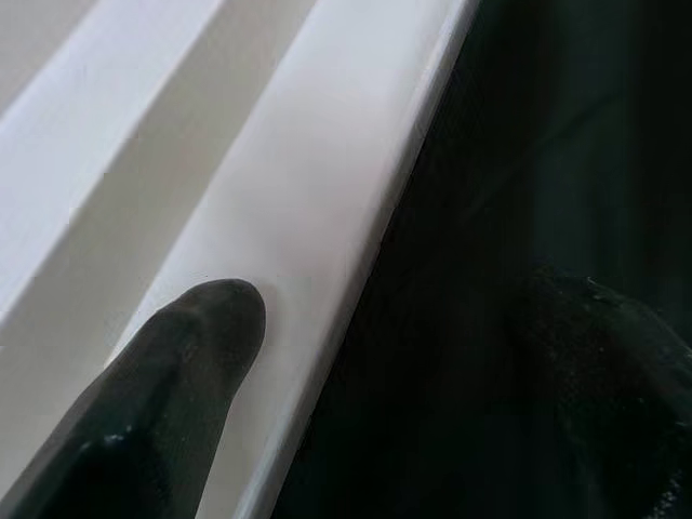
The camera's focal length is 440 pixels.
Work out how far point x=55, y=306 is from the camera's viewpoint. Roughly 9.5cm.
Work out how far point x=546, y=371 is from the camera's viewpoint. Roughly 8.7cm.
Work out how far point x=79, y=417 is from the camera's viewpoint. Roughly 5.6cm.
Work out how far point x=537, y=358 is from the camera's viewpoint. Roughly 9.0cm.
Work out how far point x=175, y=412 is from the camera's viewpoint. Roughly 6.1cm.
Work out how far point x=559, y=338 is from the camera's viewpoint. Roughly 8.2cm.
